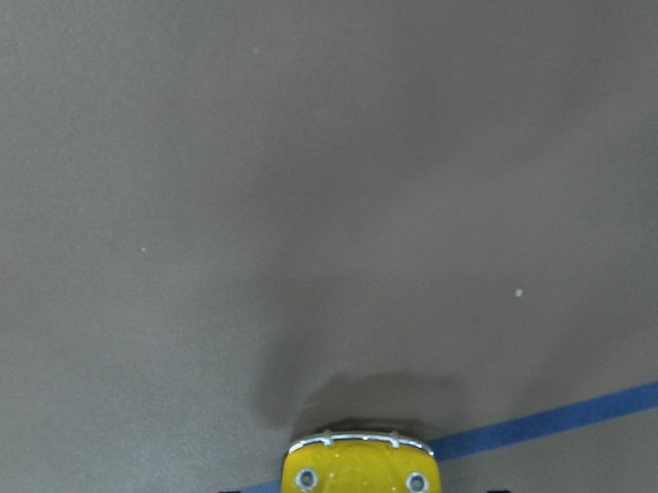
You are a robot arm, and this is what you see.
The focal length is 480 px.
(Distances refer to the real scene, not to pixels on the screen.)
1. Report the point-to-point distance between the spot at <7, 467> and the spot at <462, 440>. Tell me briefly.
approx 158 mm
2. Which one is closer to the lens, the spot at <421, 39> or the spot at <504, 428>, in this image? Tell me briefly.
The spot at <421, 39>, by the look of it.
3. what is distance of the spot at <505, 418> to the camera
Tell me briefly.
Depth: 155 mm.
